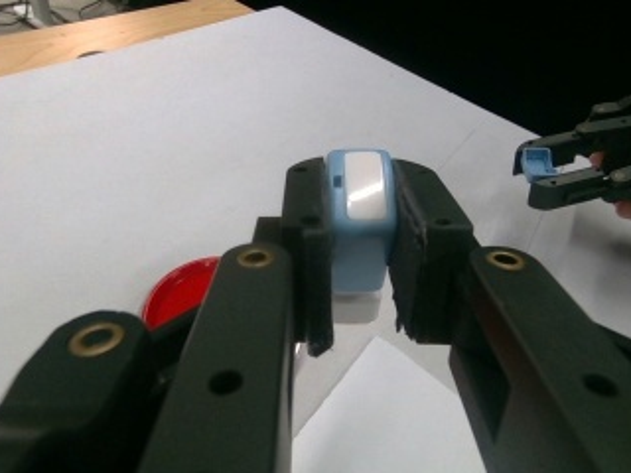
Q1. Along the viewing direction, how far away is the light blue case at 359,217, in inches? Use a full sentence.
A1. Along the camera's viewing axis, the light blue case at 359,217 is 3.9 in out.

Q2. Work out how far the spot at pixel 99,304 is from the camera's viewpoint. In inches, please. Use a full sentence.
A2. From the viewpoint of this photo, the spot at pixel 99,304 is 8.5 in away.

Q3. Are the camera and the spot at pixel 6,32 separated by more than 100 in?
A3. No.

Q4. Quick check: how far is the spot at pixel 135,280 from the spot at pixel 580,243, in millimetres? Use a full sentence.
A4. The segment joining the spot at pixel 135,280 and the spot at pixel 580,243 has a length of 330 mm.

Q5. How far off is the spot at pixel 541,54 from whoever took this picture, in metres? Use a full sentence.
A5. Along the camera's viewing axis, the spot at pixel 541,54 is 0.619 m out.

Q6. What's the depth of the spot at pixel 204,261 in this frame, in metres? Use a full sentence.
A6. The spot at pixel 204,261 appears at a camera distance of 0.229 m.

